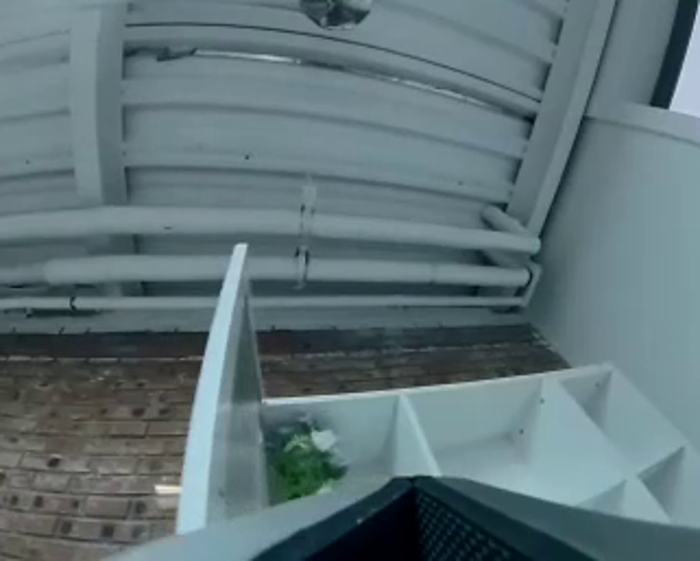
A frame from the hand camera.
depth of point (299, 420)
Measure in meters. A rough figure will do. ~0.6 meters
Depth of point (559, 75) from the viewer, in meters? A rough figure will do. ~1.2 meters
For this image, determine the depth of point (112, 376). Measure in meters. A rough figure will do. ~1.0 meters
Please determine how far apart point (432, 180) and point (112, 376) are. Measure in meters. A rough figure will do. ~1.5 meters
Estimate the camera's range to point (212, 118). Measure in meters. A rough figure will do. ~1.2 meters
